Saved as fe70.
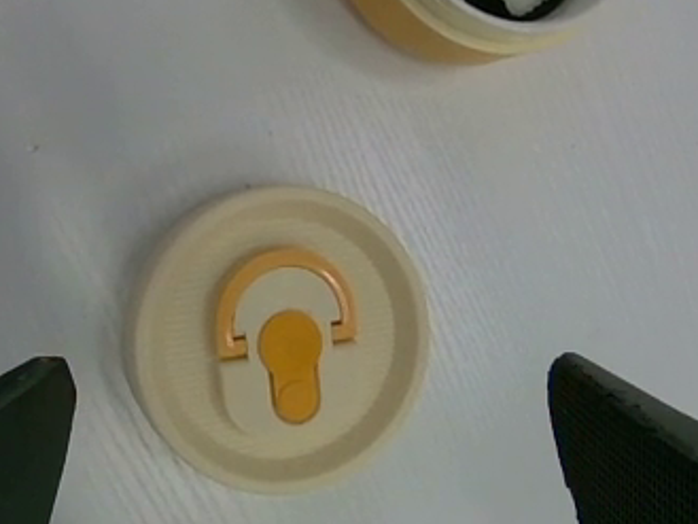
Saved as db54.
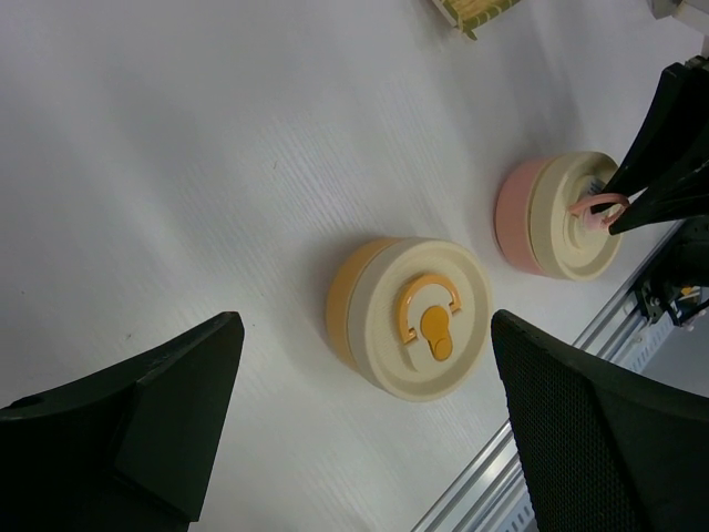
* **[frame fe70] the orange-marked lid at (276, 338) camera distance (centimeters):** 30
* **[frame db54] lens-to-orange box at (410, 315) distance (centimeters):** 29
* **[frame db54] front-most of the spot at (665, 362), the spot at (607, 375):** spot at (607, 375)
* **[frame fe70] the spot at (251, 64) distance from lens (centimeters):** 31
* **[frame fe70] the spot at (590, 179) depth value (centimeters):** 37
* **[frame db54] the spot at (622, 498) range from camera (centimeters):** 7
